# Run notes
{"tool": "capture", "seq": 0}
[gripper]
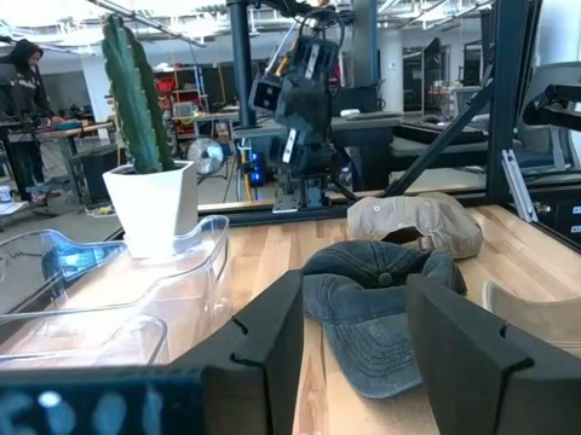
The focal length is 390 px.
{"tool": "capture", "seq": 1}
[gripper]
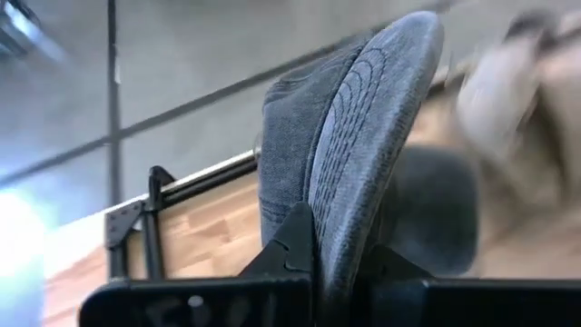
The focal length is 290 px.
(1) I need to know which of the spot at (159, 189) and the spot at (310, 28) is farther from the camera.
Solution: The spot at (310, 28)
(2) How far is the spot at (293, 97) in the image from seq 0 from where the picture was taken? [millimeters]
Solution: About 539 millimeters
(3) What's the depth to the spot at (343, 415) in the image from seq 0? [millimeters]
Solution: About 275 millimeters
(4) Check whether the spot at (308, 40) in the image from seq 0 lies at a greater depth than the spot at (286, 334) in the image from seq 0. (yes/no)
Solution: Yes
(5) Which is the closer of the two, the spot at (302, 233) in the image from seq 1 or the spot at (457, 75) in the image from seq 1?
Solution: The spot at (302, 233) in the image from seq 1
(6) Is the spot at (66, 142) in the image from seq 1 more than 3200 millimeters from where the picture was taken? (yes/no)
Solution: No
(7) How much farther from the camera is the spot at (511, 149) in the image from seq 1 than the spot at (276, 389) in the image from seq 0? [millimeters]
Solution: 248 millimeters
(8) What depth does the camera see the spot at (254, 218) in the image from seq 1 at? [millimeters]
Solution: About 448 millimeters
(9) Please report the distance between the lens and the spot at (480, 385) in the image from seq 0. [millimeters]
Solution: About 65 millimeters
